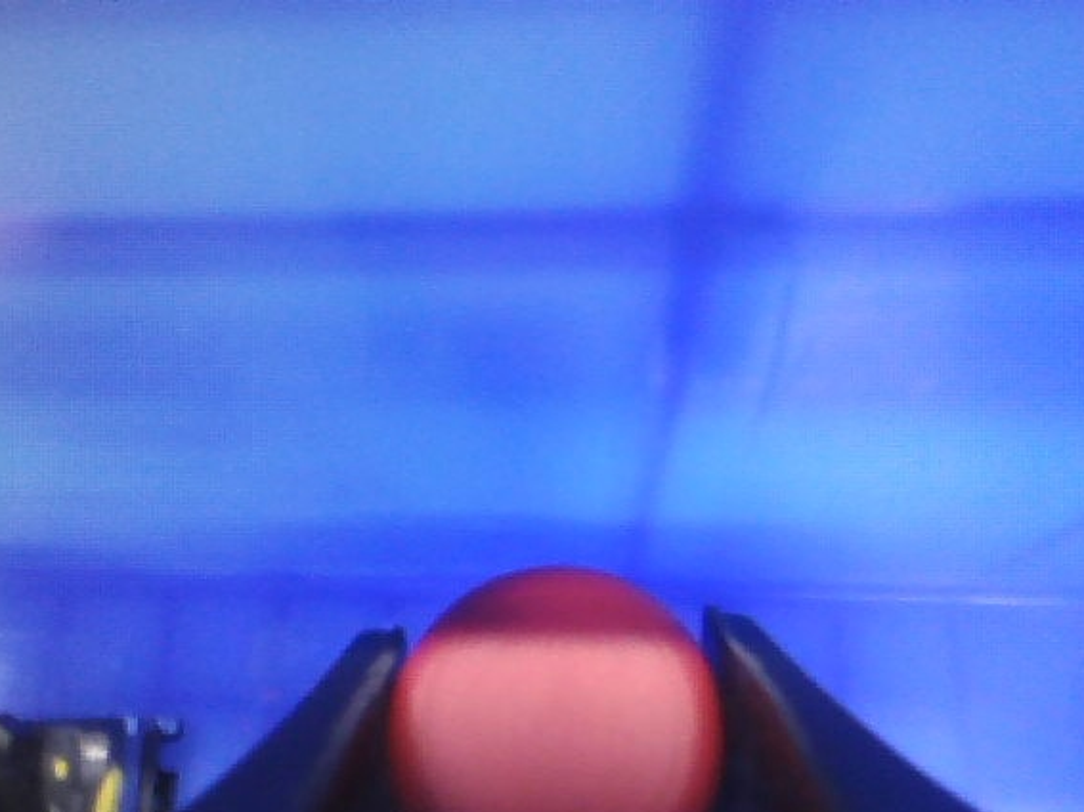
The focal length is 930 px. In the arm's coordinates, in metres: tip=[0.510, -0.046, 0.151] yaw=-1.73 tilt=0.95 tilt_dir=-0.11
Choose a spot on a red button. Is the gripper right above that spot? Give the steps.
Red button: at (557, 734)
Going straight down, the gripper lands at: (555, 692)
Gap right in the image ≈ 0.002 m
Gap up in the image ≈ -0.010 m
Image right, in the arm's axes = (cos(yaw), sin(yaw)) = (cos(-1.73), sin(-1.73)) = (-0.159, -0.987)
Image up, in the arm's axes = (-sin(yaw), cos(yaw)) = (0.987, -0.159)
Move = gap right × image right + gap up × image up = 0.002 × (-0.159, -0.987) + (-0.010) × (0.987, -0.159) = (-0.010, 0.000) m
New position = tip + move = (0.510, -0.046) + (-0.010, 0.000) = (0.500, -0.046) m
Distance to move = √((-0.010)² + 0.000²) = 0.010 m
Lined up (within 0.02 m)? 0.010 < 0.02, so yes
